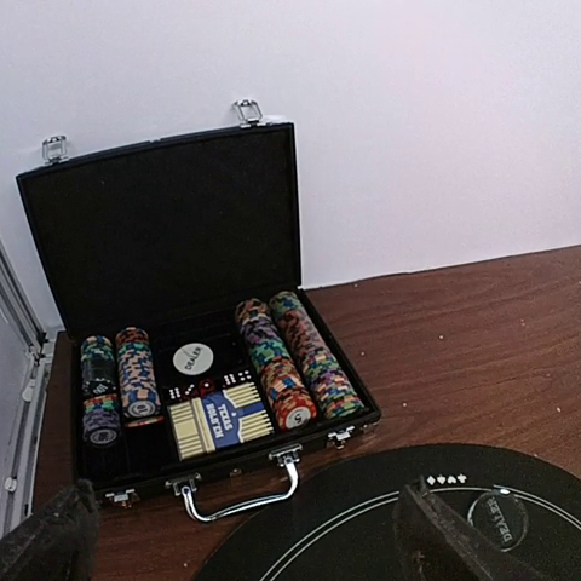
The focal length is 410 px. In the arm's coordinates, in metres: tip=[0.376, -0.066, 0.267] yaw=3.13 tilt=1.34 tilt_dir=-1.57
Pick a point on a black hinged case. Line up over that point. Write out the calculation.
Black hinged case: pixel (170, 242)
Where the gripper would land: below the picture
Offset right in the picture ≈ -0.092 m
Offset up in the picture ≈ 0.347 m
Picture right, in the arm's axes = (cos(yaw), sin(yaw)) = (cos(3.13), sin(3.13)) = (-1.000, 0.012)
Picture up, in the arm's axes = (-sin(yaw), cos(yaw)) = (-0.012, -1.000)
Move = offset right × picture right + offset up × picture up = -0.092 × (-1.000, 0.012) + 0.347 × (-0.012, -1.000) = (0.088, -0.348) m
New position = tip + move = (0.376, -0.066) + (0.088, -0.348) = (0.464, -0.414) m
Length of the move = √(0.088² + (-0.348)²) = 0.359 m
Lined up already (within 0.02 m)? 0.359 ≥ 0.02, so no
